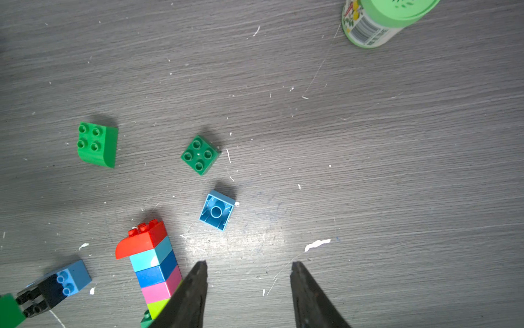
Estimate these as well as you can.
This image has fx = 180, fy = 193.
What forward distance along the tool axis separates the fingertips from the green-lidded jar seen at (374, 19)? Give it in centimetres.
The green-lidded jar seen at (374, 19) is 14.1 cm ahead.
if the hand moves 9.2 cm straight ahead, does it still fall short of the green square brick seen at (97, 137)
yep
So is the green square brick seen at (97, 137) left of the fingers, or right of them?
It's left for the green square brick seen at (97, 137).
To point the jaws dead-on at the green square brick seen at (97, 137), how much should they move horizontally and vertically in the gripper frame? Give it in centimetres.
The alignment correction needed for the green square brick seen at (97, 137) in the tool frame is 18.0 cm to the left and 2.1 cm up.
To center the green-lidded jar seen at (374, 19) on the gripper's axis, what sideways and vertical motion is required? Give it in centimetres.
The alignment correction needed for the green-lidded jar seen at (374, 19) in the gripper frame is 10.8 cm to the right and 12.4 cm up.
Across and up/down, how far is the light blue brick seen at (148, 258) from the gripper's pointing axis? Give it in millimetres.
In the end effector's frame, pointing the fingers straight at the light blue brick seen at (148, 258) calls for a shift of 120 mm to the left and 93 mm down.
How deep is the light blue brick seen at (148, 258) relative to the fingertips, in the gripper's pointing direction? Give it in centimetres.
7.9 cm along the approach axis.
